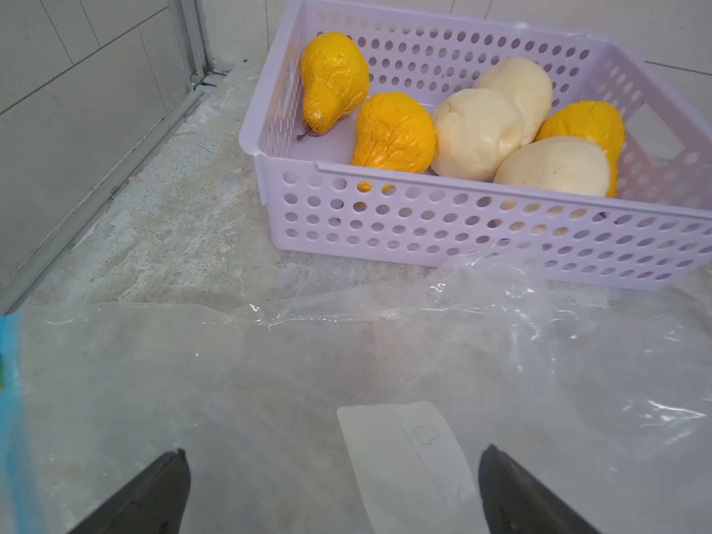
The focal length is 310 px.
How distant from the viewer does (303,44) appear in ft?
1.137

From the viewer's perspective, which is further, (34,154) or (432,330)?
(34,154)

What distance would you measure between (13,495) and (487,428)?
24.0cm

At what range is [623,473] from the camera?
0.178m

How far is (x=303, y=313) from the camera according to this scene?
0.207 meters

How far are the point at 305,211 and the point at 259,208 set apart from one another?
0.212 feet

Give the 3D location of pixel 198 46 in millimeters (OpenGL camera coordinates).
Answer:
(-196, 256, -390)

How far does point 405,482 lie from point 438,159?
23.4cm

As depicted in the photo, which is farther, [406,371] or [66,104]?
[66,104]

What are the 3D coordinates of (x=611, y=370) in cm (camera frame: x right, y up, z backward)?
(16.7, -6.4, -21.4)

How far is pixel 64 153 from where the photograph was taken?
0.869ft

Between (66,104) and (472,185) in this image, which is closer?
(472,185)

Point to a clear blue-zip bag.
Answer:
(199,379)

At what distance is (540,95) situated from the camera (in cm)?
30.3

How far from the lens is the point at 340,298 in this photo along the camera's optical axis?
0.713ft

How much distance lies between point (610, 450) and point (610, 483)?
0.016m

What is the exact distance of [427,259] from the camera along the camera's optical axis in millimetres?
241

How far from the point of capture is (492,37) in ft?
1.186
